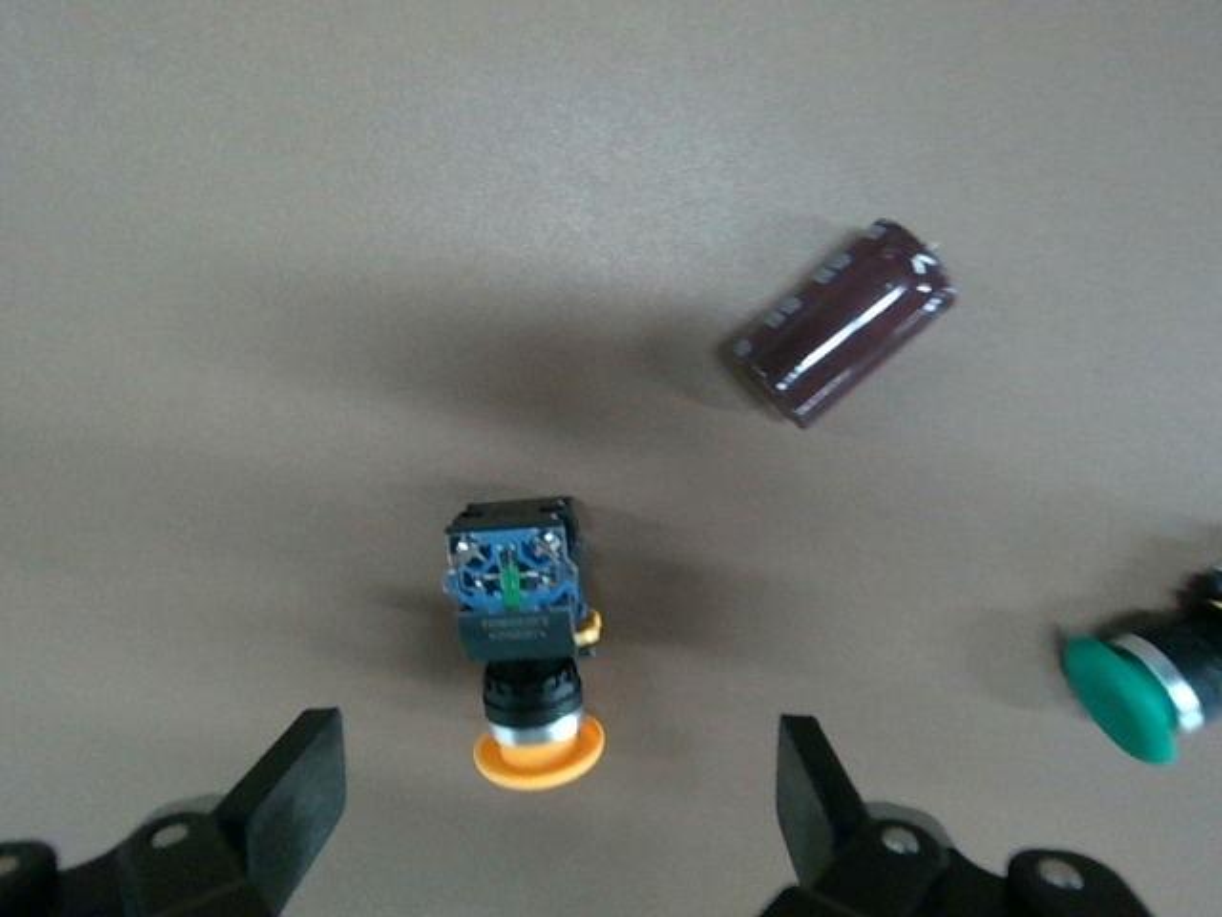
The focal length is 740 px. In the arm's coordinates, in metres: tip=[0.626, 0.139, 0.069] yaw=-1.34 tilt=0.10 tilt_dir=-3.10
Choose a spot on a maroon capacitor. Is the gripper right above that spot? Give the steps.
Maroon capacitor: pixel (842, 325)
Where the gripper would land: (578, 644)
Offset right in the image ≈ 0.069 m
Offset up in the image ≈ 0.087 m
Image right, in the arm's axes = (cos(yaw), sin(yaw)) = (cos(-1.34), sin(-1.34)) = (0.229, -0.973)
Image up, in the arm's axes = (-sin(yaw), cos(yaw)) = (0.973, 0.229)
Move = offset right * image right + offset up * image up = 0.069 * (0.229, -0.973) + 0.087 * (0.973, 0.229) = (0.100, -0.047) m
New position = tip + move = (0.626, 0.139) + (0.100, -0.047) = (0.726, 0.092) m
Distance to move = sqrt(0.100^2 + (-0.047)^2) = 0.110 m
Lined up (within 0.02 m)? 0.110 >= 0.02, so no
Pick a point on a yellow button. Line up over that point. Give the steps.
Yellow button: pixel (518, 639)
Where the gripper would land: (578, 644)
Offset right in the image ≈ -0.016 m
Offset up in the image ≈ 0.003 m
Image right, in the arm's axes = (cos(yaw), sin(yaw)) = (cos(-1.34), sin(-1.34)) = (0.229, -0.973)
Image up, in the arm's axes = (-sin(yaw), cos(yaw)) = (0.973, 0.229)
Move = offset right * image right + offset up * image up = -0.016 * (0.229, -0.973) + 0.003 * (0.973, 0.229) = (-0.001, 0.016) m
New position = tip + move = (0.626, 0.139) + (-0.001, 0.016) = (0.625, 0.155) m
Distance to move = sqrt((-0.001)^2 + 0.016^2) = 0.016 m
Lined up already (within 0.02 m)? 0.016 < 0.02, so yes
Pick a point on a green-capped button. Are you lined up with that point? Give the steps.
Green-capped button: pixel (1137, 692)
Where the gripper would land: (578, 644)
Offset right in the image ≈ 0.159 m
Offset up in the image ≈ -0.018 m
Image right, in the arm's axes = (cos(yaw), sin(yaw)) = (cos(-1.34), sin(-1.34)) = (0.229, -0.973)
Image up, in the arm's axes = (-sin(yaw), cos(yaw)) = (0.973, 0.229)
Move = offset right * image right + offset up * image up = 0.159 * (0.229, -0.973) + (-0.018) * (0.973, 0.229) = (0.019, -0.159) m
New position = tip + move = (0.626, 0.139) + (0.019, -0.159) = (0.645, -0.020) m
Distance to move = sqrt(0.019^2 + (-0.159)^2) = 0.160 m
Lined up (within 0.02 m)? 0.160 >= 0.02, so no
